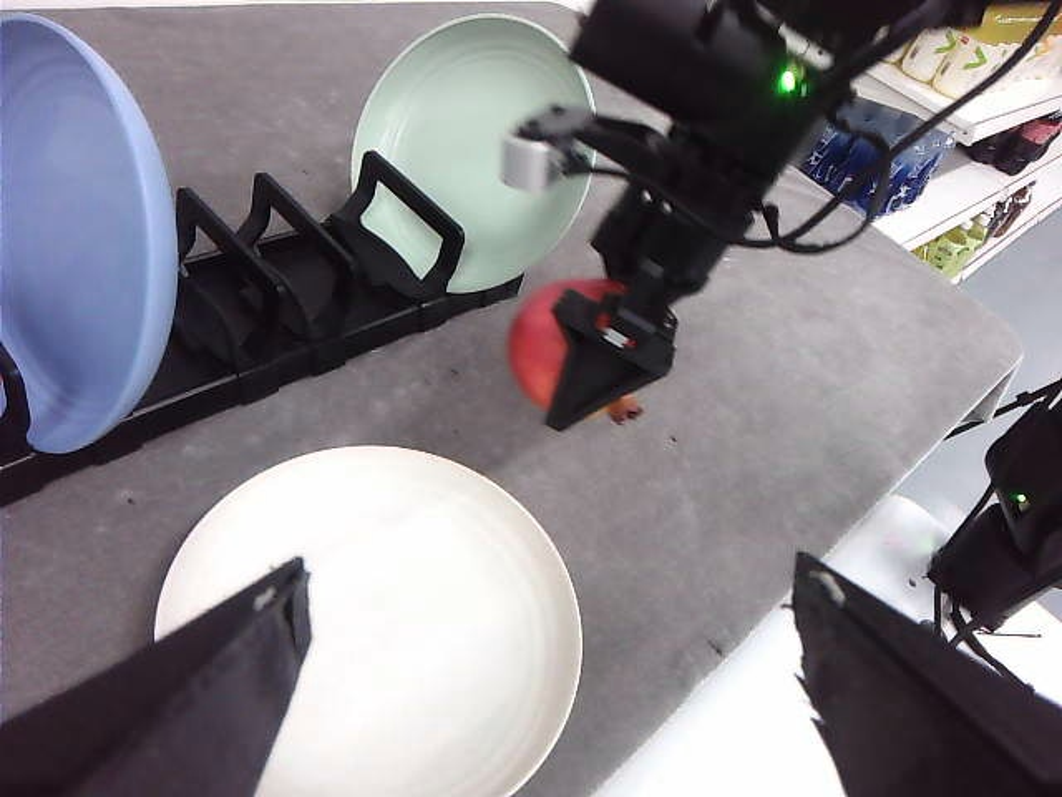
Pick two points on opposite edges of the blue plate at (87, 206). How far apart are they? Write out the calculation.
True span: about 17.5 cm
Edges: (88, 47), (88, 442)
Span in pixels = 442 - 47 = 395 px
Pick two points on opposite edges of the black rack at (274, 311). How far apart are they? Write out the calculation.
True span: about 13.4 cm
Edges: (178, 191), (263, 397)
Span in pixels = sqrt((263 - 178)^2 + (397 - 191)^2) = 223 px
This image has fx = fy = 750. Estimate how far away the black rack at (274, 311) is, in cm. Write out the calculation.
Distance from the camera = focal length * true span / span in pixels = 750 * 13.4 / 223 = 45.1 cm
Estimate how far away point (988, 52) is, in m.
1.488
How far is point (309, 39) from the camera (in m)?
0.809
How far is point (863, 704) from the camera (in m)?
0.102
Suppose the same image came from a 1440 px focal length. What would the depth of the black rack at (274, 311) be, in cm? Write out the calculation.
Distance from the camera = focal length * true span / span in pixels = 1440 * 13.4 / 223 = 86.5 cm
